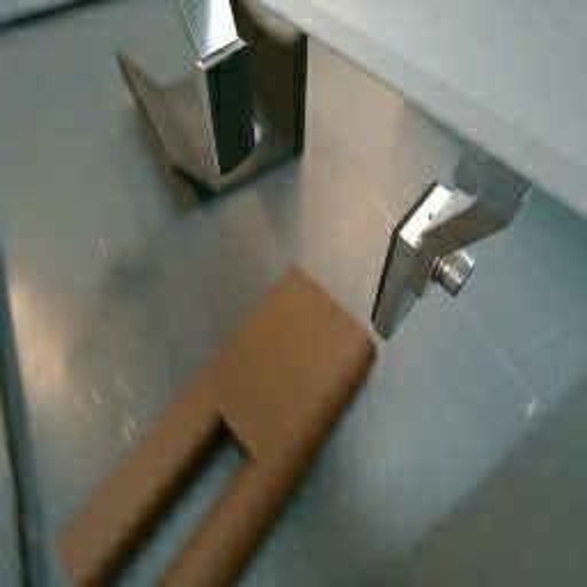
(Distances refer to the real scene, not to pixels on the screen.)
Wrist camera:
From the spot at (390,498) to the spot at (523,494) it is 5.7 cm.
The spot at (468,475) appears at a camera distance of 17.8 cm.
Judging by eye, the spot at (390,498) is 17.4 cm from the camera.
The nearer to the camera, of the spot at (443,521) and the spot at (134,264), is the spot at (443,521).
The camera is separated from the spot at (404,145) by 29.3 cm.
The spot at (530,496) appears at a camera distance of 15.3 cm.
Looking through the camera, the spot at (523,494) is about 15.5 cm away.
The vector from the spot at (468,475) to the spot at (443,521) has a length of 2.7 cm.
